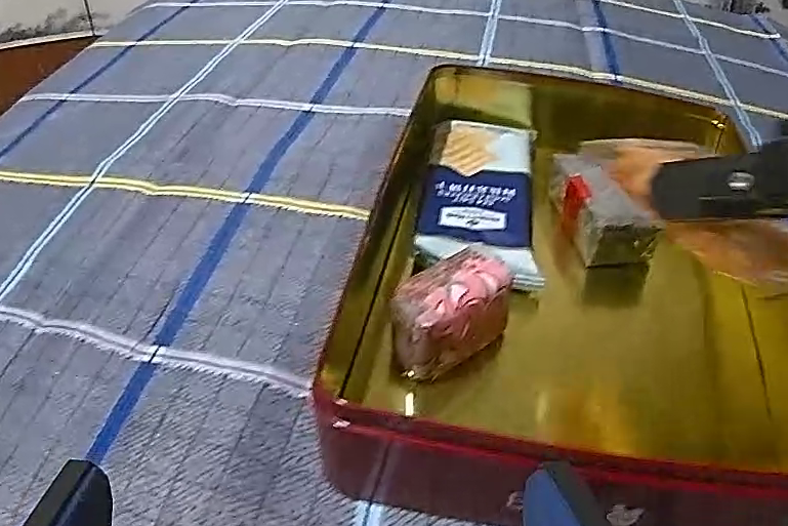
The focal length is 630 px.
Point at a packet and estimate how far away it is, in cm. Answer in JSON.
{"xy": [752, 250], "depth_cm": 16.6}
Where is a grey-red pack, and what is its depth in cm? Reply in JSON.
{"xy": [604, 219], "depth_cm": 25.9}
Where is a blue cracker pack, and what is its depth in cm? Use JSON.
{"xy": [475, 209], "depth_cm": 28.3}
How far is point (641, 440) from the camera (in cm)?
20.9
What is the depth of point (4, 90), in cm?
162.4
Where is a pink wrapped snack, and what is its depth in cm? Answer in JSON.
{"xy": [445, 307], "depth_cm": 22.0}
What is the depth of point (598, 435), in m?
0.21
